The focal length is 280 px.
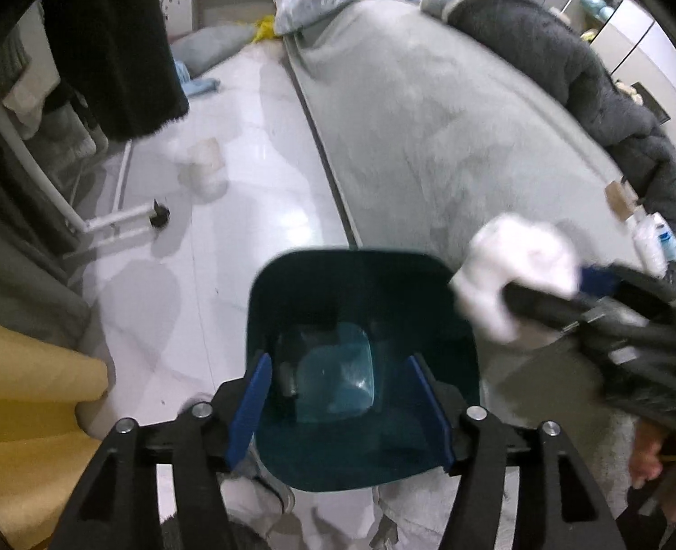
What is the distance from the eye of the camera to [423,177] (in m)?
0.288

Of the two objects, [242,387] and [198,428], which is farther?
[242,387]

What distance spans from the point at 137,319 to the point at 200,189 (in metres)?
0.327

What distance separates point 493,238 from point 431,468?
21.4 cm

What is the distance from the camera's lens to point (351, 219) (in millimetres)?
497

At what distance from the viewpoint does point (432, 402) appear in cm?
8.3

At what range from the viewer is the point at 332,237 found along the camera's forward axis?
597mm

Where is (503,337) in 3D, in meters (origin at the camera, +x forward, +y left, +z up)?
(0.121, -0.085, -0.031)

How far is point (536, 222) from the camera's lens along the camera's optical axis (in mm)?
184

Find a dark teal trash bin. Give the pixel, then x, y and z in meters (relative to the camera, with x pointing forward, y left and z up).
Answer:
(460,349), at (0.275, -0.135, -0.080)

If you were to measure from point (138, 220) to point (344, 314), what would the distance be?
512 mm

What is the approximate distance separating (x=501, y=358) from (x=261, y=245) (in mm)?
480

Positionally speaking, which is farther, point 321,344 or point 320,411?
point 321,344

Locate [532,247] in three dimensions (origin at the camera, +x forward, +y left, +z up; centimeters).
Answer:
(11.7, -10.1, 1.5)

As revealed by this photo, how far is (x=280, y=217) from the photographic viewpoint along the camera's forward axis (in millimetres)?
588

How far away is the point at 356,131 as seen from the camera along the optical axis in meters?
0.420

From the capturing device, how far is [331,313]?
0.460 metres

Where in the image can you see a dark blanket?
(564, 69)

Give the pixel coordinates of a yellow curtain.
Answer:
(29, 401)

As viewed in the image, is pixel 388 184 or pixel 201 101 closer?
pixel 388 184
